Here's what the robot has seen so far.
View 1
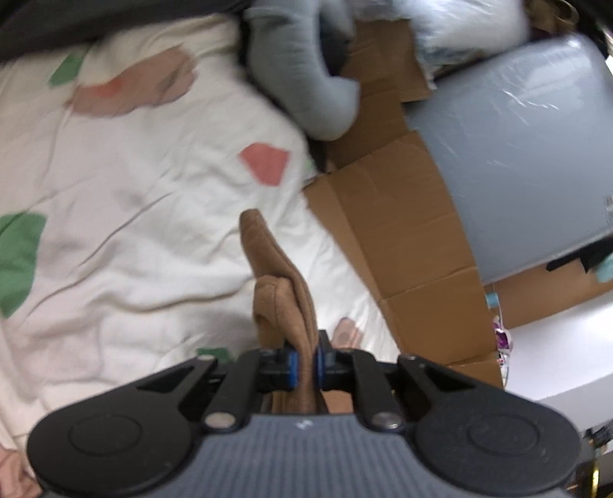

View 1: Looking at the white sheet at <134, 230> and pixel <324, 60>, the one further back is pixel <324, 60>.
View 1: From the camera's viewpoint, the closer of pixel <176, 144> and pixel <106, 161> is pixel <106, 161>.
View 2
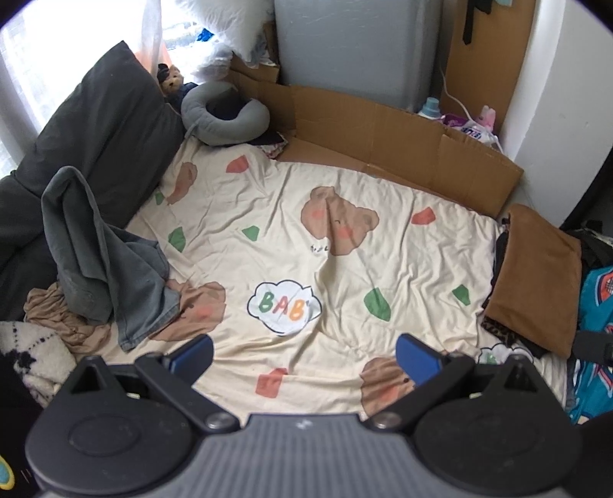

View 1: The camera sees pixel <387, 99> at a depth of 44.5 centimetres.
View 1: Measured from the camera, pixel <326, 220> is 52.0 centimetres away.
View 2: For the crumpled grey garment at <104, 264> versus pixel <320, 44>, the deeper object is pixel <320, 44>.
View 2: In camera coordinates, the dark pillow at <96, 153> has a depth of 56.4 centimetres.
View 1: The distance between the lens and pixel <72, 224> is 15.7 centimetres.
